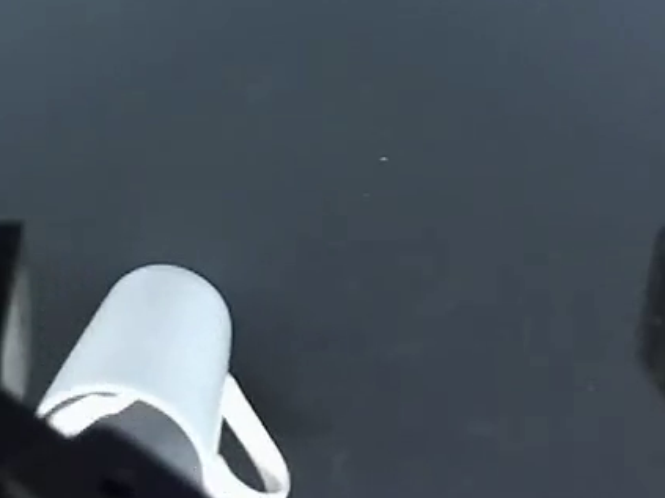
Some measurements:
If I'm looking through this camera, how far away is the mug near <156, 341>?
It's about 531 mm away.
Between the spot at pixel <628, 311> and the mug near <156, 341>, what's the distance?
Roughly 235 mm in a straight line.
Give the depth of the spot at pixel <192, 44> relative to the camera.
Roughly 554 mm.
200 mm: is the spot at pixel <393, 68> farther than that from the camera?
Yes.
In this picture, how far from the camera is the spot at pixel <206, 318>?
577 mm, roughly.
distance camera the spot at pixel <32, 456>
Approximately 96 mm.
